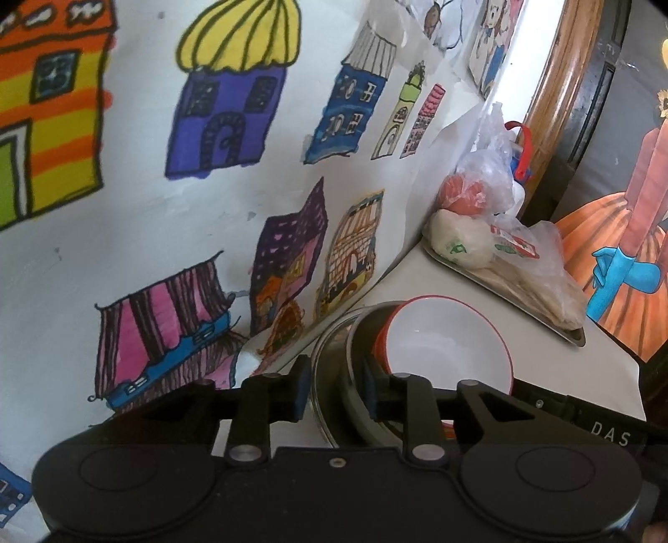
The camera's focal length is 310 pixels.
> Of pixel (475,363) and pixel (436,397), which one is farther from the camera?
pixel (475,363)
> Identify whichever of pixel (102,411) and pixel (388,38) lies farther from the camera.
pixel (388,38)
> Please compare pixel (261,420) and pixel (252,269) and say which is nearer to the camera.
pixel (261,420)
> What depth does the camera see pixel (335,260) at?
7.7 inches
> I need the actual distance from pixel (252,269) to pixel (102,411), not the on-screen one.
3.1 inches
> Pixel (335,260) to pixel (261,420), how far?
5.3 inches
